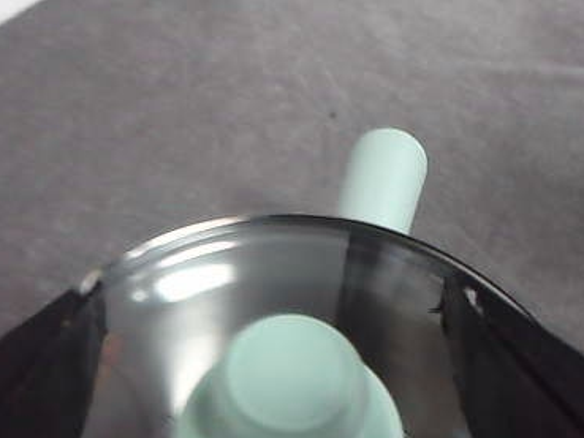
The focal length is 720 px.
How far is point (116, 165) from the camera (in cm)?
45.7
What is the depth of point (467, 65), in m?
0.54
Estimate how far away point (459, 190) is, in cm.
44.1
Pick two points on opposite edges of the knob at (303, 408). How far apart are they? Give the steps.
Real size: about 4.8 cm
Opposite edges: (182, 408), (396, 408)
Size in pixels = 396 - 182 = 214 px
